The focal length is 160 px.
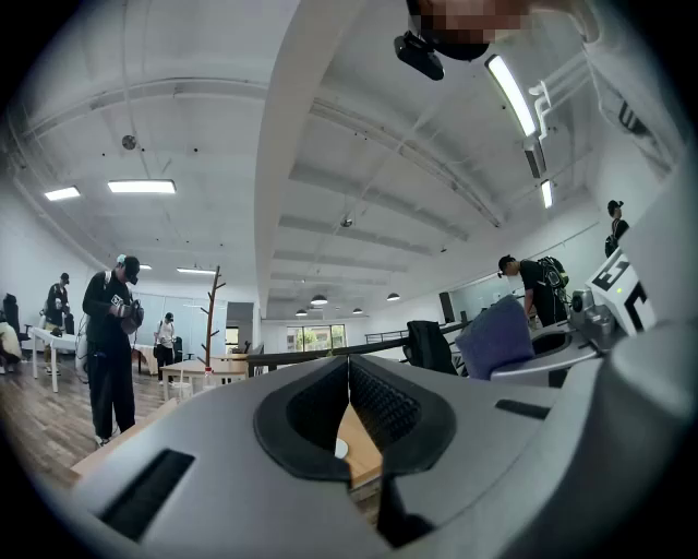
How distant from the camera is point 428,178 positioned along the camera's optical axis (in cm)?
267.3

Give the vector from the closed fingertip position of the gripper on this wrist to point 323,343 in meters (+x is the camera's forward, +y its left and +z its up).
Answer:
(6.005, 1.004, -2.508)

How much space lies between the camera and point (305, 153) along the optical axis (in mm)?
2100

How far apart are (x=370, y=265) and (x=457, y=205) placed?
333.5 cm

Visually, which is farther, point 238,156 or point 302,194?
point 302,194

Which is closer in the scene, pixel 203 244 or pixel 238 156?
pixel 238 156

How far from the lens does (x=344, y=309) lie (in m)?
7.056

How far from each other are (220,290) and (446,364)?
6.046 meters

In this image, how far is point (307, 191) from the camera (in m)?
2.847

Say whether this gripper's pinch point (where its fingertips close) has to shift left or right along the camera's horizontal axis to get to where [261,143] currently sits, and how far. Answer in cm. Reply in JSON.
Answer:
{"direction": "left", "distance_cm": 52.9}

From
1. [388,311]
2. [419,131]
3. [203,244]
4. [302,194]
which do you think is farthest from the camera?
[388,311]

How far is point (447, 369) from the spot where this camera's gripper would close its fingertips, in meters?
1.621

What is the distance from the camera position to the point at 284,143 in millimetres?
803

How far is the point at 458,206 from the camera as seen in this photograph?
11.347 feet

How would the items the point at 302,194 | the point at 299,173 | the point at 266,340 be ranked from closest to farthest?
the point at 299,173 → the point at 302,194 → the point at 266,340

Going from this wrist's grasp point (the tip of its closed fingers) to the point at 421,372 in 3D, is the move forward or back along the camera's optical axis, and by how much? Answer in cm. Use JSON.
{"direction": "back", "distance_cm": 3.3}

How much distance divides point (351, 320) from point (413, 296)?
2897mm

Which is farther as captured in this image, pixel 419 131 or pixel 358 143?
pixel 358 143

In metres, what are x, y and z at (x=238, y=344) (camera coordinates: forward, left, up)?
(4.465, 3.519, -2.132)

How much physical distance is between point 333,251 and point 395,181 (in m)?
2.718

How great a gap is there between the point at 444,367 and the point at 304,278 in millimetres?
5243

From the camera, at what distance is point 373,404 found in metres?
0.078

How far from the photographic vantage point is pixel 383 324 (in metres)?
6.521

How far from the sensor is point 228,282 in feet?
15.688

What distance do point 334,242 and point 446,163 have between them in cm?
323.1

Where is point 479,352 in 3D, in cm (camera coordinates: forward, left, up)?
(13.7, -13.6, -7.8)

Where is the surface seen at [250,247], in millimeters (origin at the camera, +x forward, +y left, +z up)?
(4190, 2767, 850)
